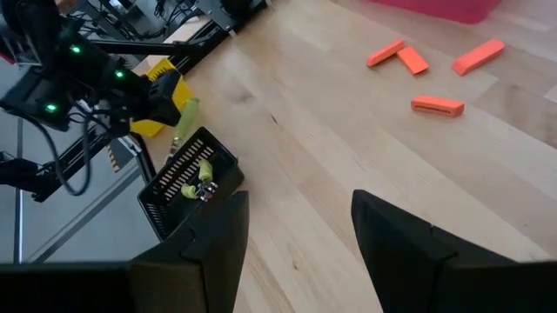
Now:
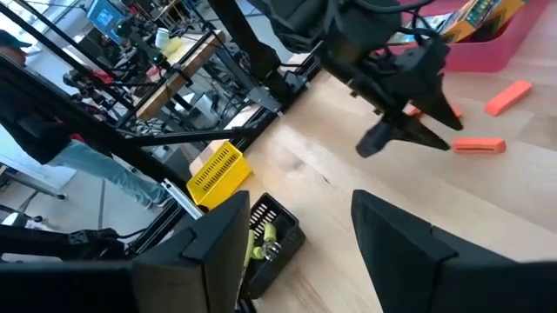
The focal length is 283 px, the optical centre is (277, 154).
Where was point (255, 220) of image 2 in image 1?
[189, 156]
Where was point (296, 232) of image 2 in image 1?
[234, 172]
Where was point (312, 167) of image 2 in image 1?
[261, 102]
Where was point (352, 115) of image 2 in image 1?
[313, 48]
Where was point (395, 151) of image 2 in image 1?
[351, 97]
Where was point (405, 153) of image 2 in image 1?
[360, 101]
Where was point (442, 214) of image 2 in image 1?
[387, 172]
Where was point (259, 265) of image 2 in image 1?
[193, 205]
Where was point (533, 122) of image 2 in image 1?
[495, 88]
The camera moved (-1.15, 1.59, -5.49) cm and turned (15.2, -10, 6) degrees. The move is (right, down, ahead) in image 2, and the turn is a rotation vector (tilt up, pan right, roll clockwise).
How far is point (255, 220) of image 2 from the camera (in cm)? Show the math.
In image 1: (189, 156)
Lens distortion: small
Corrected for the turn = (189, 156) rotated by (-15.2, 10, -6) degrees = (243, 238)
Parallax in y = 238 - 220 = 18 px
Pixels from centre = 238 - 154 = 84 px
Depth = (focal length × move down - pixels from centre × move ahead) / parallax = (283 × 1.59 - 84 × (-5.49)) / 18 = (449.97 - (-461.16)) / 18 = 911.13 / 18 = 50.6 cm
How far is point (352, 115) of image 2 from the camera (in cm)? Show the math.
In image 1: (313, 48)
Lens distortion: small
Corrected for the turn = (313, 48) rotated by (-15.2, 10, -6) degrees = (354, 120)
Parallax in y = 120 - 115 = 5 px, too small to triangulate
Depth ≈ 58.2 cm
